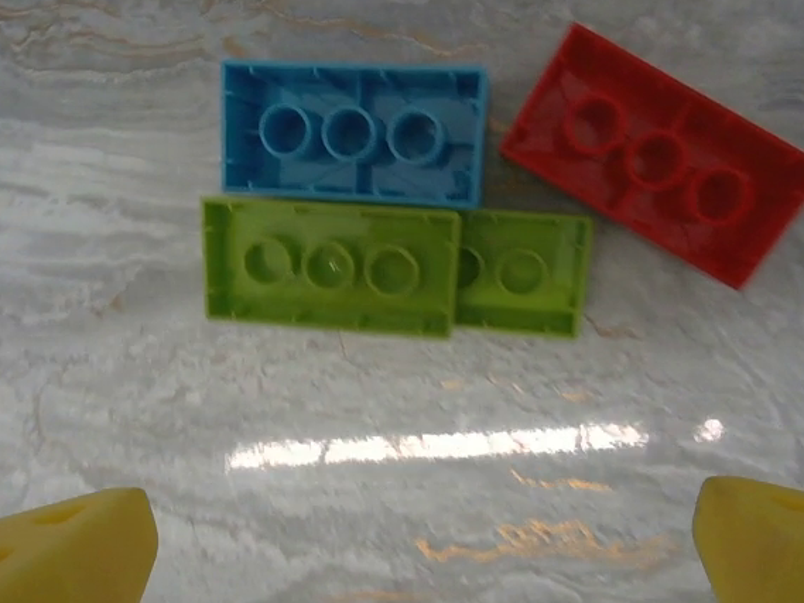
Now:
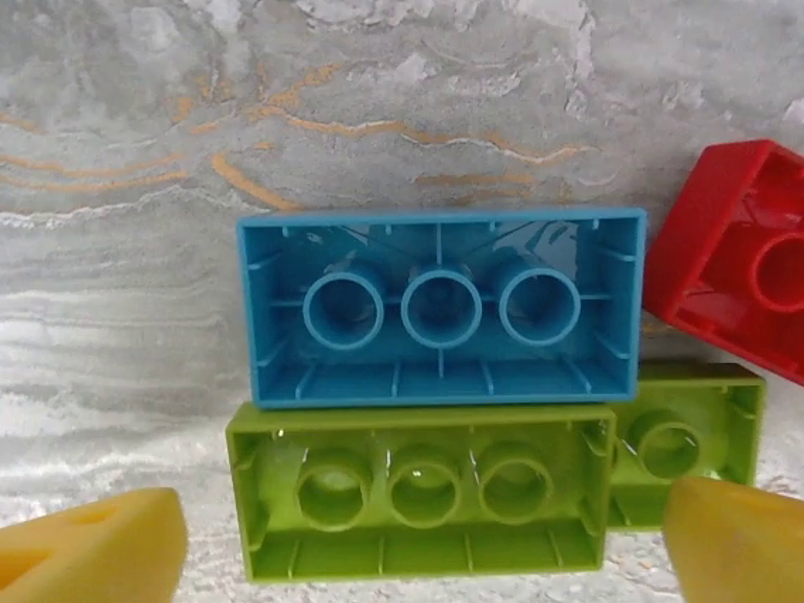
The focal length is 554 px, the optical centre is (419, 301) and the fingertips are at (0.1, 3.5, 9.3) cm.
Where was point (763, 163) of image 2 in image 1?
[569, 37]
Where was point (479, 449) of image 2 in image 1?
[370, 242]
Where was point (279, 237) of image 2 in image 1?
[248, 77]
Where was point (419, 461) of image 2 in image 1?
[326, 240]
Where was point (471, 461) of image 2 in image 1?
[363, 248]
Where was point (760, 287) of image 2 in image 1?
[573, 135]
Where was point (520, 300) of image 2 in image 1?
[414, 141]
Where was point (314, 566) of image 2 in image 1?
[250, 313]
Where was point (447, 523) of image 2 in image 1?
[343, 290]
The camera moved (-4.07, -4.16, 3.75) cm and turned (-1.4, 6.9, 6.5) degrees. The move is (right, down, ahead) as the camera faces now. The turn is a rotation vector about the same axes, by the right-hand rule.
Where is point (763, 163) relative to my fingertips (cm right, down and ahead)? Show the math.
Same point in image 1: (569, 37)
Lens distortion: small
With the camera's turn undone = (569, 37) rotated by (1.4, -6.9, -6.5) degrees = (470, 15)
Disparity in x = 470 − 763 = -293 px
Pixels from centre = 470 − 419 = 51 px
Depth = (focal length × move right − pixels from centre × move ahead) ÷ disparity = (554 × (-4.07) − 51 × 3.75) ÷ (-293) = (-2254.78 − 191.25) ÷ (-293) = -2446.03 ÷ (-293) = 8.3 cm
Right of the camera = (x − centre x) × depth ÷ focal length = (763 − 419) × 8.3 ÷ 554 = 5.2 cm
Down from the camera = (y − centre y) × depth ÷ focal length = (163 − 301) × 8.3 ÷ 554 = -2.1 cm
Offset = (right, down, depth) − fingertips = (5.2, -2.1, 8.3) − (0.1, 3.5, 9.3) = (5.1, -5.6, -1.0) cm
Between the fingers? no
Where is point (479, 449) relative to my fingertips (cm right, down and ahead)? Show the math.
Same point in image 1: (370, 242)
Lens distortion: small
With the camera's turn undone = (370, 242) rotated by (1.4, -6.9, -6.5) degrees = (294, 237)
Disparity in y = 237 − 449 = -212 px
Pixels from centre = 237 − 301 = -64 px
Depth = (focal length × move down − pixels from centre × move ahead) ÷ disparity = (554 × (-4.16) − (-64) × 3.75) ÷ (-212) = (-2304.64 − (-240)) ÷ (-212) = -2064.64 ÷ (-212) = 9.7 cm
Right of the camera = (x − centre x) × depth ÷ focal length = (479 − 419) × 9.7 ÷ 554 = 1.1 cm
Down from the camera = (y − centre y) × depth ÷ focal length = (449 − 301) × 9.7 ÷ 554 = 2.6 cm
Offset = (right, down, depth) − fingertips = (1.1, 2.6, 9.7) − (0.1, 3.5, 9.3) = (1.0, -0.9, 0.4) cm
Between the fingers? maybe
